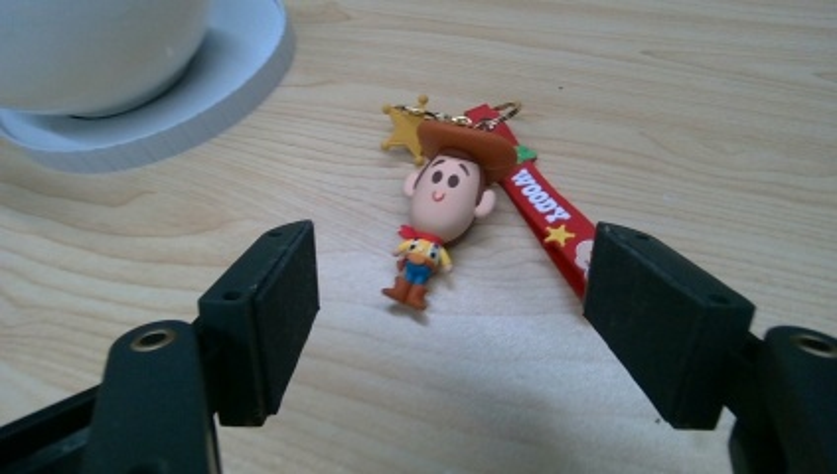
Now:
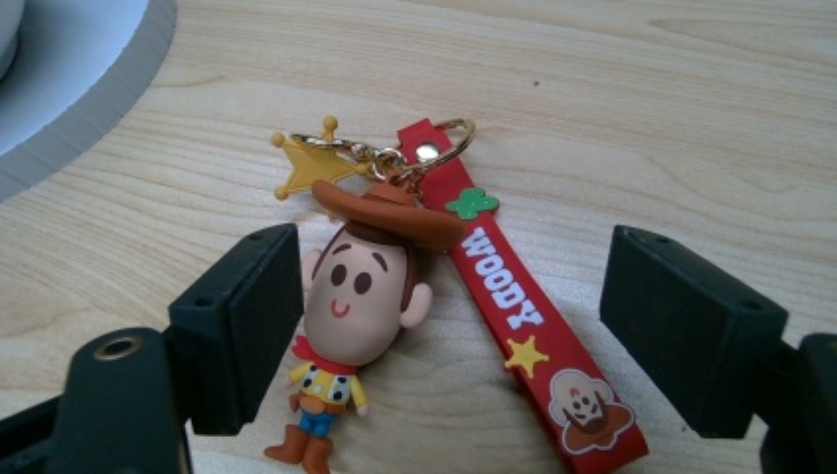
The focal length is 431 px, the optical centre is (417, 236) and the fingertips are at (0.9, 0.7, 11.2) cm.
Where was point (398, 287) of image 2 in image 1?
[475, 188]
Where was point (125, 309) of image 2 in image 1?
[270, 219]
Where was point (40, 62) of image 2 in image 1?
[208, 66]
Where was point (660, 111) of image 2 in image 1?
[649, 105]
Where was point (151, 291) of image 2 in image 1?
[288, 208]
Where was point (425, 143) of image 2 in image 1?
[484, 118]
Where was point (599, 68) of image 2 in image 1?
[605, 79]
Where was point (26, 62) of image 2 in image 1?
[198, 67]
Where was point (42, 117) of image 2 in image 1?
[211, 98]
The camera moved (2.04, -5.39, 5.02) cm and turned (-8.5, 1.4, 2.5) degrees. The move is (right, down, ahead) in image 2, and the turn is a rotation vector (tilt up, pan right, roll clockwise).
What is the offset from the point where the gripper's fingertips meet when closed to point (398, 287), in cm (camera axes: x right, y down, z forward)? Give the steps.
In image 1: (475, 188)
Lens distortion: small
With the camera's turn undone = (475, 188) rotated by (8.5, -1.4, -2.5) degrees = (462, 120)
Shift in y = 120 − 287 = -167 px
Pixels from centre = 120 − 236 = -116 px
Depth = (focal length × move down − pixels from centre × move ahead) ÷ shift = (431 × (-5.39) − (-116) × 5.02) ÷ (-167) = (-2323.09 − (-582.32)) ÷ (-167) = -1740.77 ÷ (-167) = 10.4 cm
Right of the camera = (x − centre x) × depth ÷ focal length = (398 − 417) × 10.4 ÷ 431 = -0.5 cm
Down from the camera = (y − centre y) × depth ÷ focal length = (287 − 236) × 10.4 ÷ 431 = 1.2 cm
Offset = (right, down, depth) − fingertips = (-0.5, 1.2, 10.4) − (0.9, 0.7, 11.2) = (-1.4, 0.5, -0.8) cm
Between the fingers? yes
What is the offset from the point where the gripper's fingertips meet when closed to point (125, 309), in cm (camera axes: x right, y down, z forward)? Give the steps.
In image 1: (270, 219)
Lens distortion: small
With the camera's turn undone = (270, 219) rotated by (8.5, -1.4, -2.5) degrees = (254, 161)
Shift in y = 161 − 309 = -148 px
Pixels from centre = 161 − 236 = -75 px
Depth = (focal length × move down − pixels from centre × move ahead) ÷ shift = (431 × (-5.39) − (-75) × 5.02) ÷ (-148) = (-2323.09 − (-376.5)) ÷ (-148) = -1946.59 ÷ (-148) = 13.2 cm
Right of the camera = (x − centre x) × depth ÷ focal length = (125 − 417) × 13.2 ÷ 431 = -8.9 cm
Down from the camera = (y − centre y) × depth ÷ focal length = (309 − 236) × 13.2 ÷ 431 = 2.2 cm
Offset = (right, down, depth) − fingertips = (-8.9, 2.2, 13.2) − (0.9, 0.7, 11.2) = (-9.8, 1.5, 2.0) cm
Between the fingers? no
